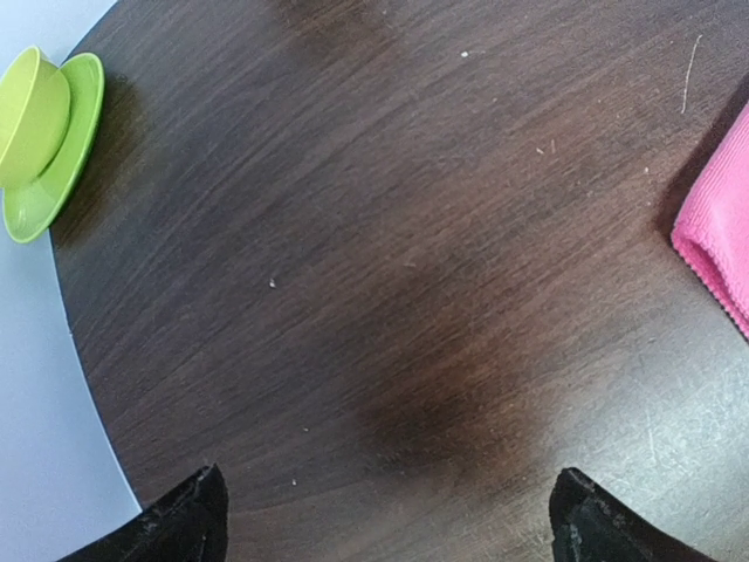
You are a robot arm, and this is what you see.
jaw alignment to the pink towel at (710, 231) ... right: 0.117 m / up: 0.062 m
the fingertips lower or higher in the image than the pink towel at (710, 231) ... lower
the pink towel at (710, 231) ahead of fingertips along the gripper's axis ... 0.046 m
